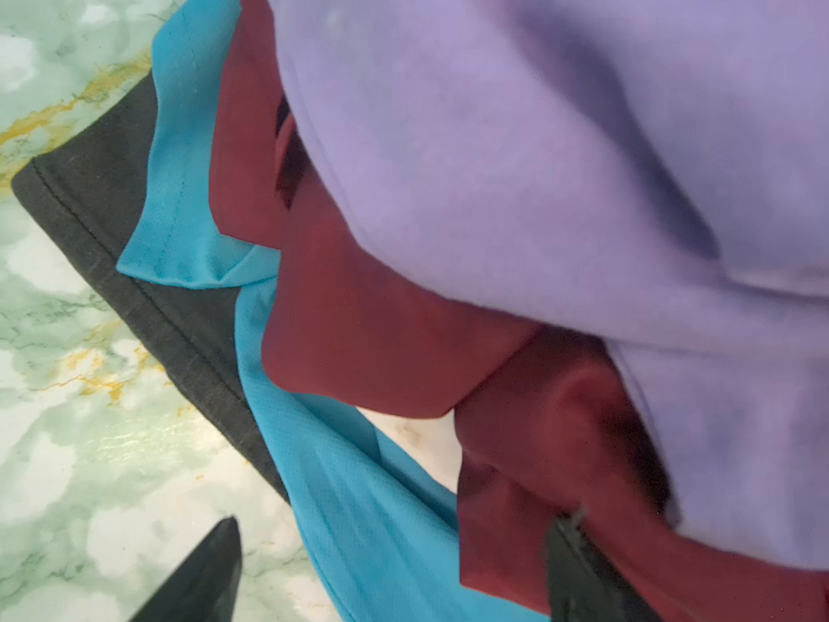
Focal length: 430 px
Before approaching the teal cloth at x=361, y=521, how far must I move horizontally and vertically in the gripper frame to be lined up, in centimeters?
left by 1.0, down by 6.4
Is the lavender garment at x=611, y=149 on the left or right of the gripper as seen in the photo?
right
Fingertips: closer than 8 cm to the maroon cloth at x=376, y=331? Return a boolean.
true
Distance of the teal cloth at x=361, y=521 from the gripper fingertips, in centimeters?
8.4
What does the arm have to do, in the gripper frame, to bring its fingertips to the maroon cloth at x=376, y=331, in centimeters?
left by 0.2, up by 3.2, forward by 2.9
